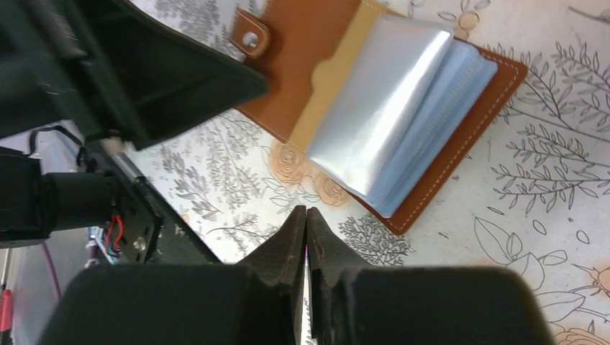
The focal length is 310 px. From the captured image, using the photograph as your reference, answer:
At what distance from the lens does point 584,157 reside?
13.4cm

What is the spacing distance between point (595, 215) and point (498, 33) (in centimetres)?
9.5

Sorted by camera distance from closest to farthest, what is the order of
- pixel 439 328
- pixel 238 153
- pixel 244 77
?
pixel 439 328
pixel 244 77
pixel 238 153

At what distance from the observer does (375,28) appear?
0.162m

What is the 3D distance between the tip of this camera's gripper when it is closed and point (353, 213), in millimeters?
57

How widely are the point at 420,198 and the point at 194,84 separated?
140mm

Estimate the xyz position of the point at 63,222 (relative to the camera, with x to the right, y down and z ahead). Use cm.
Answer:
(-24.9, 4.7, 31.4)

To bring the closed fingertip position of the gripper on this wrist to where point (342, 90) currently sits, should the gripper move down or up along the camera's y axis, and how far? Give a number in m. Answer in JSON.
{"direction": "up", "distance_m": 0.069}

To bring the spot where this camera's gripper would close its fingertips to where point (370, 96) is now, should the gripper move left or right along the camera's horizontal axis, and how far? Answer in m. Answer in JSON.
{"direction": "right", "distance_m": 0.034}

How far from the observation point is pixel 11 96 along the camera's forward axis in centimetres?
13.6

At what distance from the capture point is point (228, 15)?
0.860 feet

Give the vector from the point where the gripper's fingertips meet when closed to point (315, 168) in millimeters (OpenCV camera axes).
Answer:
(6, -23, 64)

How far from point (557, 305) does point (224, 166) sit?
0.233 metres

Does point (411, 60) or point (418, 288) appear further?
point (411, 60)

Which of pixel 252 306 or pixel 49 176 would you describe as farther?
pixel 49 176

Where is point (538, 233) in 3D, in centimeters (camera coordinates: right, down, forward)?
(10.7, 2.7, 14.4)

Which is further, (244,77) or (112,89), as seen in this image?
(244,77)

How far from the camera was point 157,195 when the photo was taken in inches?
13.03

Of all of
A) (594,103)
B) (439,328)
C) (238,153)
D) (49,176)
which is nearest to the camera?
(439,328)

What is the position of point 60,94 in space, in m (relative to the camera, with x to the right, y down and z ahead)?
(-0.108, -0.036, 0.135)

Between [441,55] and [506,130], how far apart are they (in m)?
0.049

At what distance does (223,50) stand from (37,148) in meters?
0.489

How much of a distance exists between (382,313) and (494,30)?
0.172 metres

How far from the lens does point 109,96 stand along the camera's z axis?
14.5cm

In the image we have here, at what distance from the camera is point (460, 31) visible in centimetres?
16.2

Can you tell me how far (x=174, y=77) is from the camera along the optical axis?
16.6 centimetres

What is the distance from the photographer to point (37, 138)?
1.773ft
